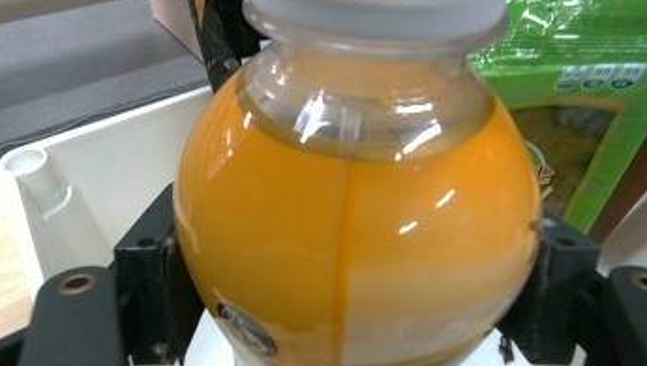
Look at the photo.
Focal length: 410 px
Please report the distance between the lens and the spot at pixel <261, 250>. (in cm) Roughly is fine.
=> 6 cm
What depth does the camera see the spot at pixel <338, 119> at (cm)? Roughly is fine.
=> 6 cm
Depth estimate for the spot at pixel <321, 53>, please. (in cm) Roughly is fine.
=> 6 cm
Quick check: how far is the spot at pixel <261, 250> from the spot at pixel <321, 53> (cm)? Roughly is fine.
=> 3 cm
